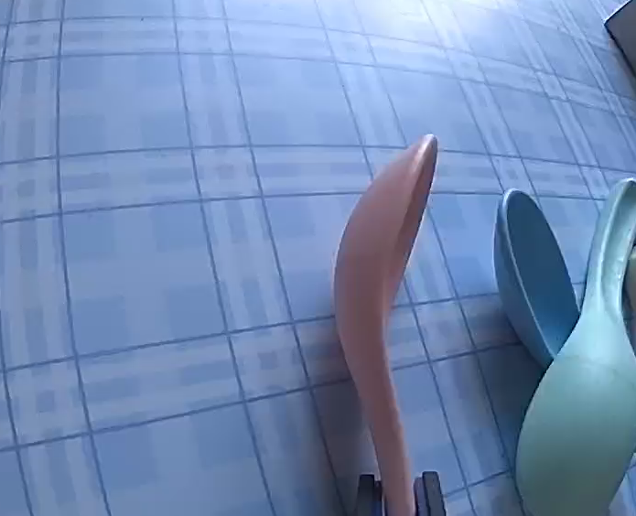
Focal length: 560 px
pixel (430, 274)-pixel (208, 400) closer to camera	pixel (208, 400)
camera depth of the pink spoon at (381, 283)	11.1 centimetres
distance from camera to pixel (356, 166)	16.1 centimetres
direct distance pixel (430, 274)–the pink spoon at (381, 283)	4.9 centimetres
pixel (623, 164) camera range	23.0 centimetres
